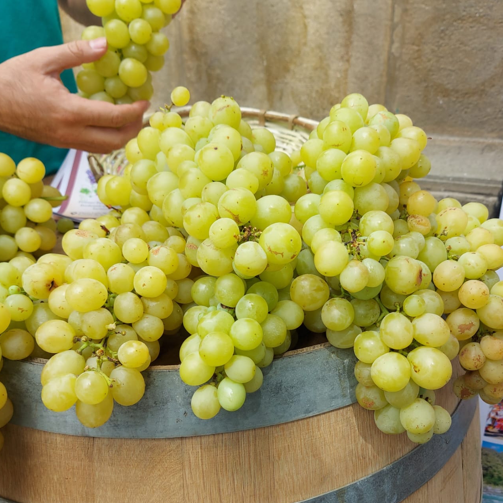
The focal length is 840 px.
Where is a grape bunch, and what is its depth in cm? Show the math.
Position in the image: (218, 239)
Edges: (185, 89), (244, 401)
Size in pixels = sqrt((244 - 185)^2 + (401 - 89)^2) = 318 px
Physical size: about 21.0 cm
Distance = focal length * physical size / size in pixels = 840 * 21.0 / 318 = 55.5 cm
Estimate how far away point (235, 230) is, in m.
0.529
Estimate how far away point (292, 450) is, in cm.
56.3
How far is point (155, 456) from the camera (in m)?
0.554
